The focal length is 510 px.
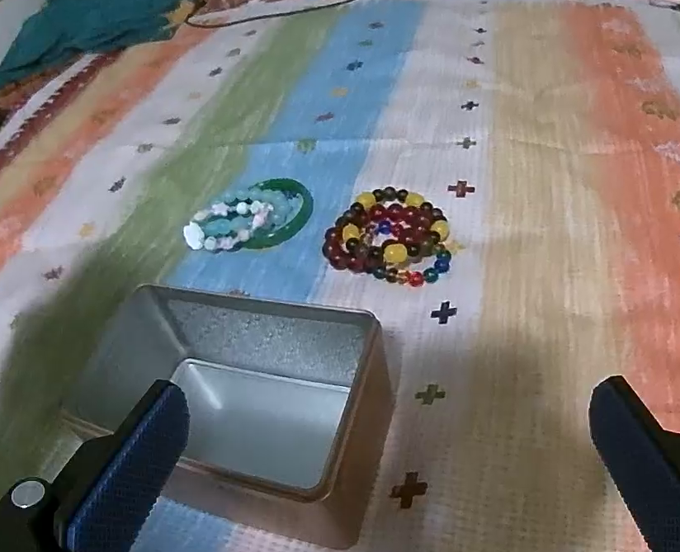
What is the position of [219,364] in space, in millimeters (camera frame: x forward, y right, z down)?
(298, -73, 53)

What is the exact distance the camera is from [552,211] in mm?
334

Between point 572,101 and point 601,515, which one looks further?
point 572,101

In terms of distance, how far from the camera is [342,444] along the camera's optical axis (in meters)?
0.184

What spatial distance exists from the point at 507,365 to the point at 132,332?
206 mm

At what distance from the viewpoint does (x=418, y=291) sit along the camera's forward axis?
314mm

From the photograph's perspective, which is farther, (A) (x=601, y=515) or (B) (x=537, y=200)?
(B) (x=537, y=200)

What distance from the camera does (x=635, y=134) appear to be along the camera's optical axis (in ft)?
1.228

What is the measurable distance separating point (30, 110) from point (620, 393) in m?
0.878

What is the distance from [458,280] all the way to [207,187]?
243 mm

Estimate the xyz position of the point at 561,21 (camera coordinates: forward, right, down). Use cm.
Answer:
(56.1, 28.5, -33.4)

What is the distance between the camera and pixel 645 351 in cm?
25.0

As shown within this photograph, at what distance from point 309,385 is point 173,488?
0.315ft

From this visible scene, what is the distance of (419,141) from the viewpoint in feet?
1.371

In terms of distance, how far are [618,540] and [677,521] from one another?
160mm

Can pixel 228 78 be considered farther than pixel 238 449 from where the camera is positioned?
Yes

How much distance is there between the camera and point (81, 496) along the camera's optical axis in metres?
0.071

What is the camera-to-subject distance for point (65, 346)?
0.329m

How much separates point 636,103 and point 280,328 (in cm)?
39.7

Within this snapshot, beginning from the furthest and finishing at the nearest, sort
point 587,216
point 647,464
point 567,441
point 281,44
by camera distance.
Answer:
point 281,44, point 587,216, point 567,441, point 647,464

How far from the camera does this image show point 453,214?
1.155ft

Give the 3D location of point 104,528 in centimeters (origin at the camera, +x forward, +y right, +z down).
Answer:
(7.3, -4.1, 4.3)

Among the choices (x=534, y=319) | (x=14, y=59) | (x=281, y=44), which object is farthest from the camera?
(x=14, y=59)
